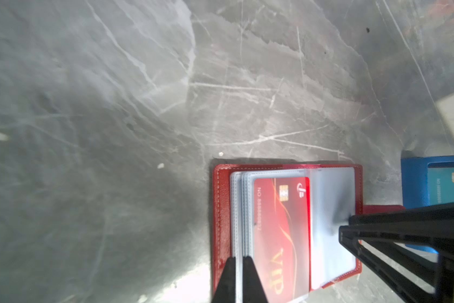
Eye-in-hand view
**To end up at the blue tray located at [414, 179], does the open holder located at [220, 213] have to move farther from the camera or closer to it?**
farther

**Taking the blue tray located at [414, 179] as the starting point, is the red card located at [280, 241] up or down in the frame?**
down

**Moving the open holder located at [220, 213] horizontally to reach the blue tray located at [414, 179]: right or left?**
right

